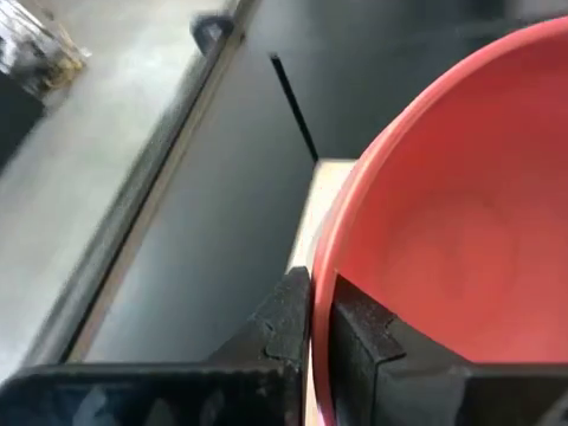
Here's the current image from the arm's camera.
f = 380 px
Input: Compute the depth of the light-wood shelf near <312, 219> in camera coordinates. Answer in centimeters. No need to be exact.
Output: Estimated at 36 centimeters.
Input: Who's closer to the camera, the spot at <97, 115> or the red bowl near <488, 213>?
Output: Going with the red bowl near <488, 213>.
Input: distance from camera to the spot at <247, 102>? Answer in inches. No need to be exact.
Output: It's about 21 inches away.
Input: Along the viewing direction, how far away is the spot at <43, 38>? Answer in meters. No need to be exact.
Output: It's roughly 2.87 meters from the lens.
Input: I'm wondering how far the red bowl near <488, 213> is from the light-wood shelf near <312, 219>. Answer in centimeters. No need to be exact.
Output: About 23 centimeters, straight-line.
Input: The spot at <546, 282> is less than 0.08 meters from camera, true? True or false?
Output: false
